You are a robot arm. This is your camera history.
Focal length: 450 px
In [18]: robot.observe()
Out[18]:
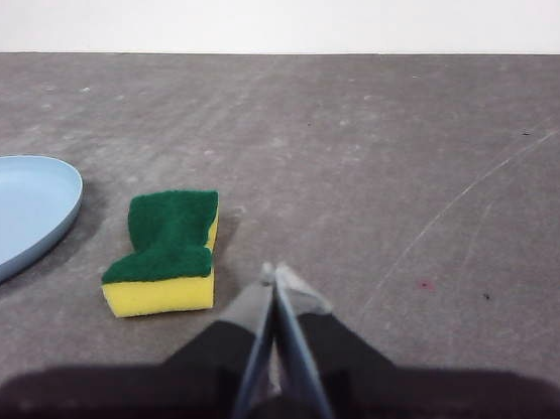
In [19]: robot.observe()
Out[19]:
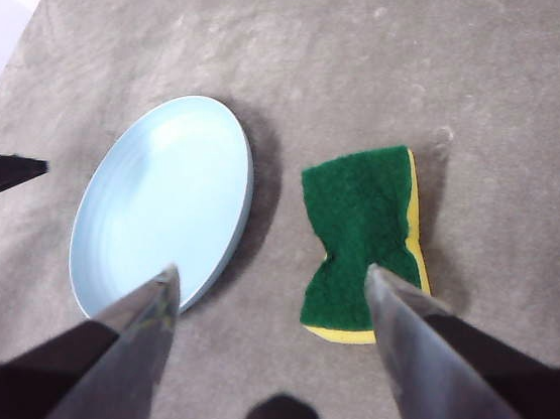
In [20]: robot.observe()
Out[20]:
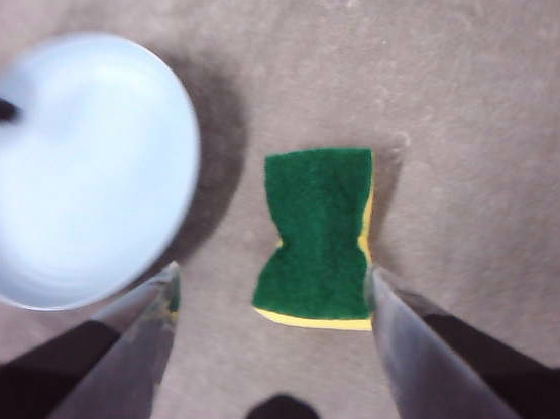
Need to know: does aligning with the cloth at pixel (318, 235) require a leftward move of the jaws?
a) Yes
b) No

b

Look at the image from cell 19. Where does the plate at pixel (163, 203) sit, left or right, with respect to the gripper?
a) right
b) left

b

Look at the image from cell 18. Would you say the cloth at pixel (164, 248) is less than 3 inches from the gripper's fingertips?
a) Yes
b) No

b

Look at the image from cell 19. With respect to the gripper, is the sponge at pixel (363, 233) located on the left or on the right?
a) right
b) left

a

